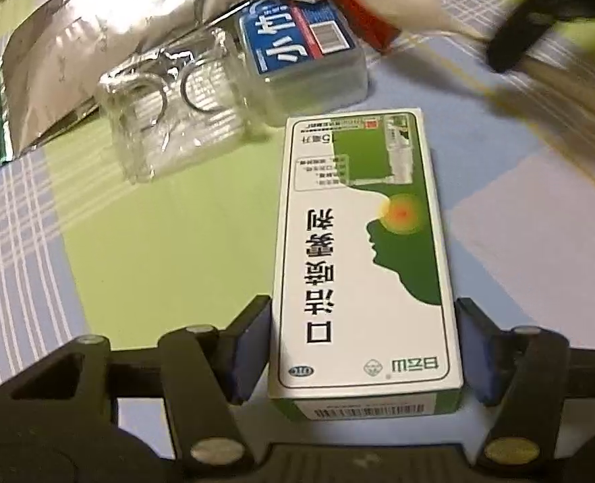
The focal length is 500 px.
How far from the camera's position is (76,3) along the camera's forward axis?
24.8 centimetres

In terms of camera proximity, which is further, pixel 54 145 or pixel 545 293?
pixel 54 145

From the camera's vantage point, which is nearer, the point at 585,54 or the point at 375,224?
the point at 375,224

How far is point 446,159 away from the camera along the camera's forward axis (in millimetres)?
216

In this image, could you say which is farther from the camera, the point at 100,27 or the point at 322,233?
the point at 100,27

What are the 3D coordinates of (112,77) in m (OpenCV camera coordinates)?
(-0.101, -0.084, 0.247)

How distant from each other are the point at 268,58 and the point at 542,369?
0.633 feet

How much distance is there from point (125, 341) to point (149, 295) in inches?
0.87

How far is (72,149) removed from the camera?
0.261m

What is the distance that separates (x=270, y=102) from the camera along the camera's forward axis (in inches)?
9.26

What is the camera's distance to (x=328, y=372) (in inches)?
5.45

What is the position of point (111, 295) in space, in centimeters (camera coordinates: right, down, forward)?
(-8.0, 2.4, 20.8)

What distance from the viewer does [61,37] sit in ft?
0.813

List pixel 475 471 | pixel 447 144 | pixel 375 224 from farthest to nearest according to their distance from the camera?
pixel 447 144, pixel 375 224, pixel 475 471

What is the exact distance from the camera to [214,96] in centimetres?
24.6

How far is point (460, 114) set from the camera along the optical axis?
229 mm

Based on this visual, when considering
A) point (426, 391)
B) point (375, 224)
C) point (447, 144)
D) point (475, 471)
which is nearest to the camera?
point (475, 471)

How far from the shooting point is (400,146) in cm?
17.5

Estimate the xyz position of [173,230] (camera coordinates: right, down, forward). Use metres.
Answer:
(-0.055, -0.004, 0.220)

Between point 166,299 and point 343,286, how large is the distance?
0.280 feet

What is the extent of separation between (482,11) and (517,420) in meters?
0.274

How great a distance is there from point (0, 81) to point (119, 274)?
0.211 m

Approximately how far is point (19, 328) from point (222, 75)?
15.8 cm
